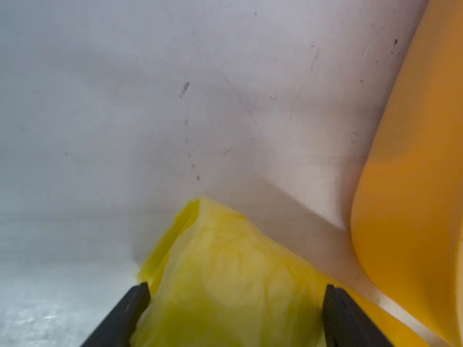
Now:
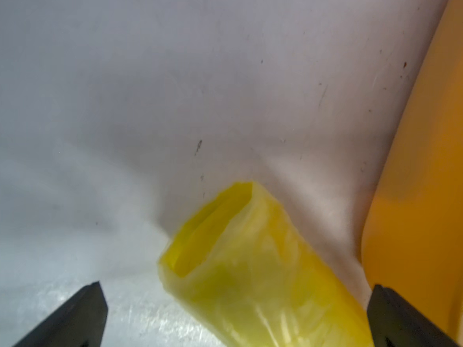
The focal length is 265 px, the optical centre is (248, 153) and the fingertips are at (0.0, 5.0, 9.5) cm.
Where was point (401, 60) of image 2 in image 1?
[392, 37]
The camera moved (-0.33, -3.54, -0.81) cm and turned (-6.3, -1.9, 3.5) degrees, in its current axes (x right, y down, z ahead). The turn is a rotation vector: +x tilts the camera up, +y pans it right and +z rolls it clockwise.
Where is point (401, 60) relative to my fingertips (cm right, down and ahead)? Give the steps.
Same point in image 1: (392, 37)
Lens distortion: small
Corrected for the turn = (392, 37) rotated by (6.3, 1.9, -3.5) degrees = (404, -12)
Parallax in y = -12 − 60 = -72 px
Pixels from centre = -12 − 153 = -165 px
Depth = (focal length × move down − pixels from centre × move ahead) ÷ parallax = (265 × (-3.54) − (-165) × (-0.81)) ÷ (-72) = (-938.1 − 133.65) ÷ (-72) = -1071.75 ÷ (-72) = 14.9 cm
Right of the camera ≈ 8.6 cm
Down from the camera ≈ -4.9 cm
Offset = (right, down, depth) − fingertips = (8.6, -4.9, 14.9) − (0.0, 5.0, 9.5) = (8.6, -9.9, 5.4) cm
Is that point where the fingertips would close? no
